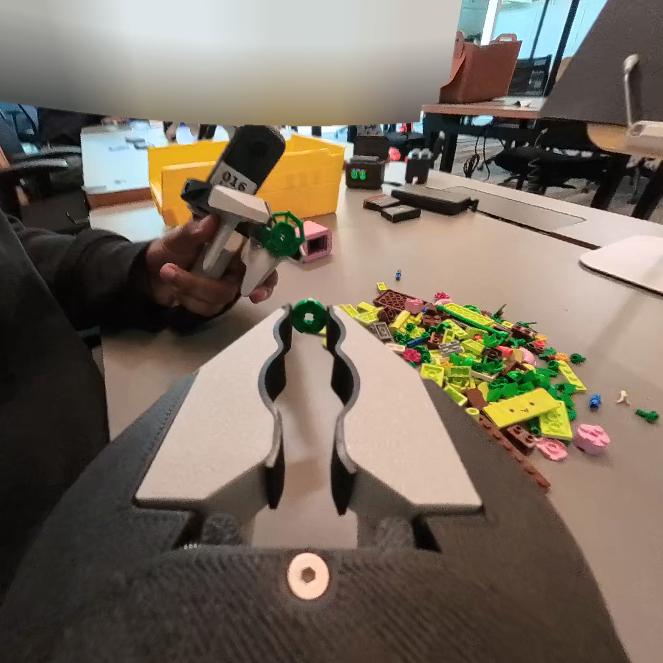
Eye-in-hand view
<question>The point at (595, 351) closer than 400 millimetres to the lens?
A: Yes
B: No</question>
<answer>A</answer>
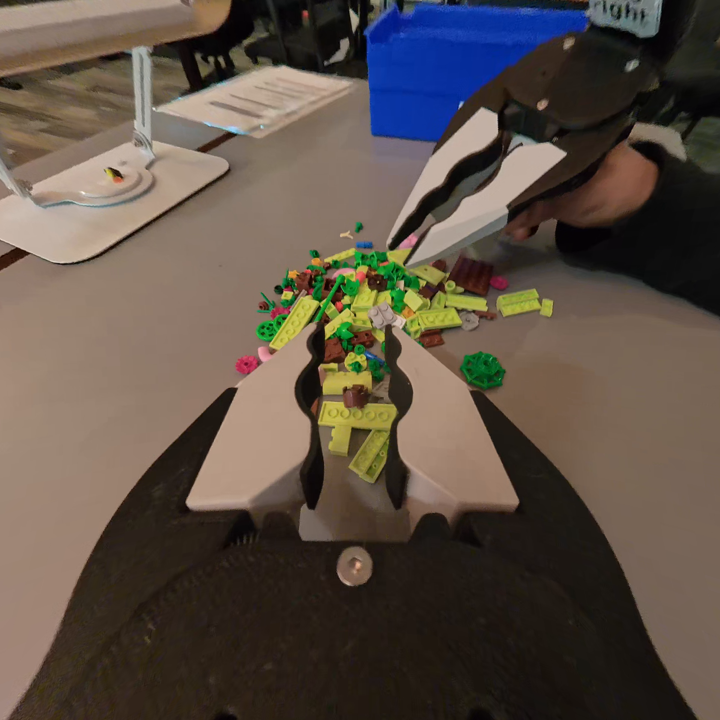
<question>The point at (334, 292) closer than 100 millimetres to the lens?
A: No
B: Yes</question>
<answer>A</answer>
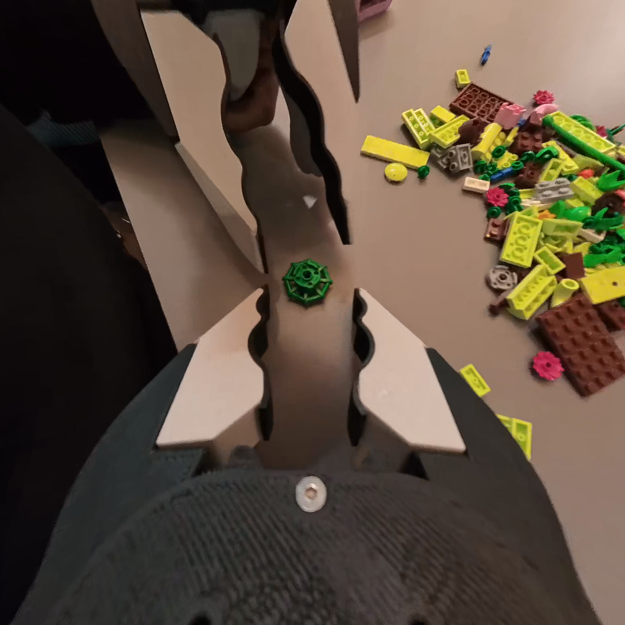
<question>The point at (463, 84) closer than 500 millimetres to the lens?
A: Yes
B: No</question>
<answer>A</answer>
